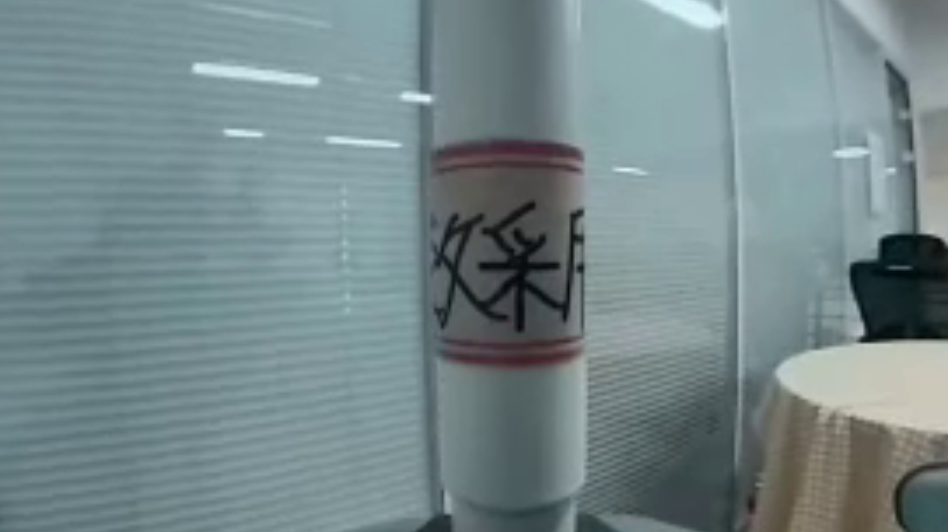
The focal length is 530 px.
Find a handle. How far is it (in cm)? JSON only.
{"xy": [505, 68], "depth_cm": 7.7}
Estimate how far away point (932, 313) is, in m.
1.685
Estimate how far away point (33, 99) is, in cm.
58.4
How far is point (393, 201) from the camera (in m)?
0.939
